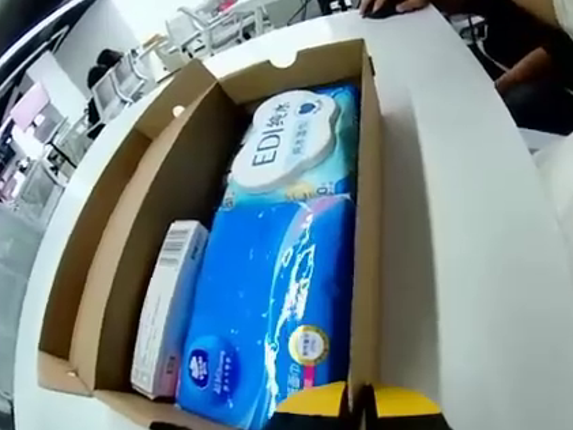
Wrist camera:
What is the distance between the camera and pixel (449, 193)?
About 19.4 cm.
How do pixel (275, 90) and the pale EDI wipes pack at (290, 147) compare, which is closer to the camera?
The pale EDI wipes pack at (290, 147).
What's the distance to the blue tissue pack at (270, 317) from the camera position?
About 13.4 cm.
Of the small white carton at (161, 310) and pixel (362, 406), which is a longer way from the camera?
The small white carton at (161, 310).
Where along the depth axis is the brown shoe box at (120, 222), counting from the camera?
About 24.5 cm.
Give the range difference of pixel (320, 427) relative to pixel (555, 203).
About -8.1 cm.
